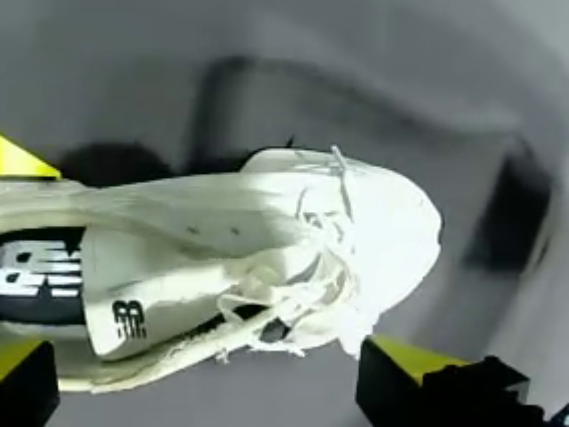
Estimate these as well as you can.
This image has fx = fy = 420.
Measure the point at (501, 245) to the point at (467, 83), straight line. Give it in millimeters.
My estimate is 146 mm.

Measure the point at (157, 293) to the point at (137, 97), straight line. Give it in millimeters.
My estimate is 119 mm.

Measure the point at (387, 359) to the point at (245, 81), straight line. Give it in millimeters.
My estimate is 185 mm.

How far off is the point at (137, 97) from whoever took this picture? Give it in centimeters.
Close to 21.5 cm.

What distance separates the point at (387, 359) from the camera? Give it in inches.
About 4.0 in.

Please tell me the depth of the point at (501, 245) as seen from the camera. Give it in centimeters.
35.3 cm or so.

